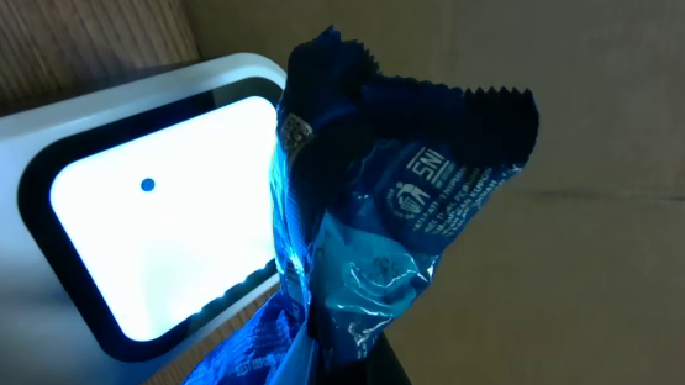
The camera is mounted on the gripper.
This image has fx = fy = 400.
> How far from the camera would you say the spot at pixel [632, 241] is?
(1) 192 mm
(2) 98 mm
1
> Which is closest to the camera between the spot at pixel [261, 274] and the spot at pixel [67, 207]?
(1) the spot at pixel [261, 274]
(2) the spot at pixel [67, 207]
2
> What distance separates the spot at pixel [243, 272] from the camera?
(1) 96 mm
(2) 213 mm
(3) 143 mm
3
